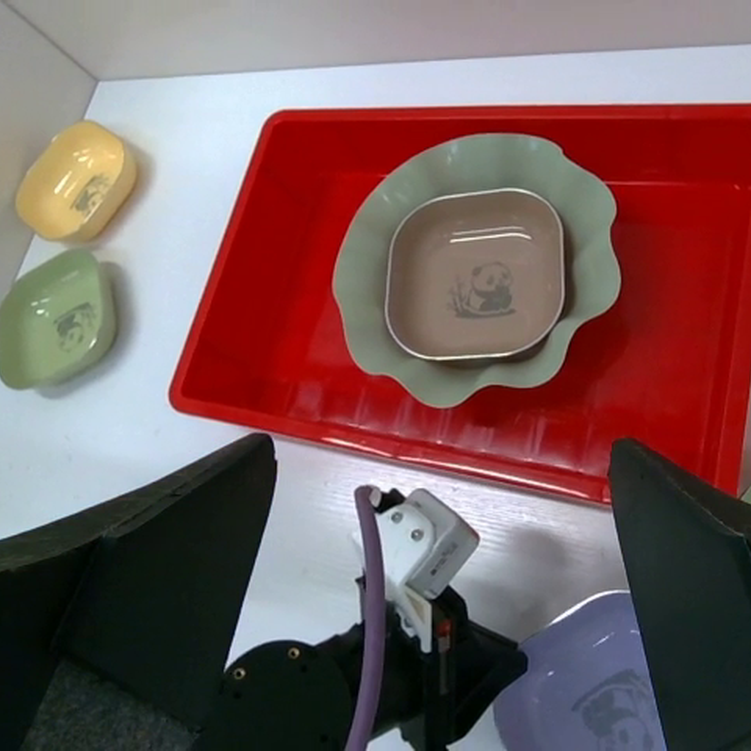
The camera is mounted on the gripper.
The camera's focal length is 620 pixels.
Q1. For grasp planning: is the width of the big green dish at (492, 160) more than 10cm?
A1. yes

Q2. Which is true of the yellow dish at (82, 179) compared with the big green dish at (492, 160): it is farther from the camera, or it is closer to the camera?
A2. farther

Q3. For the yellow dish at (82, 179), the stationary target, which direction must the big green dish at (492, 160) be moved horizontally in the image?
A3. left

